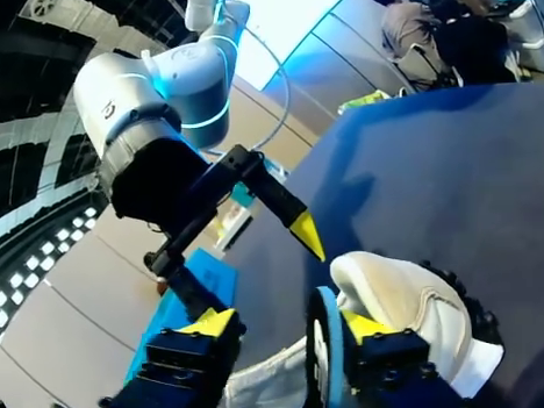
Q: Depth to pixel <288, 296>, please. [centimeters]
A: The distance from the camera to pixel <288, 296> is 36.6 cm.
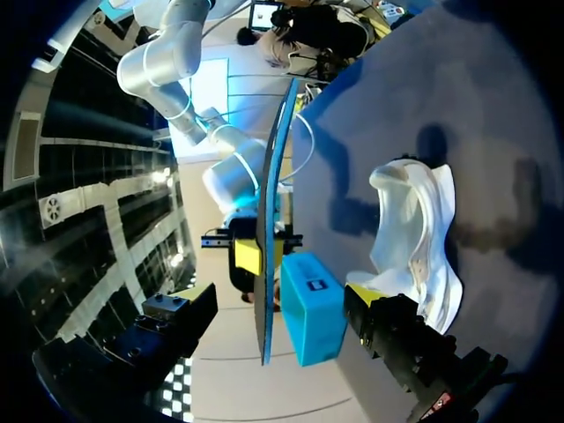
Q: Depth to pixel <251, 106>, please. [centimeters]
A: The distance from the camera to pixel <251, 106> is 184.7 cm.
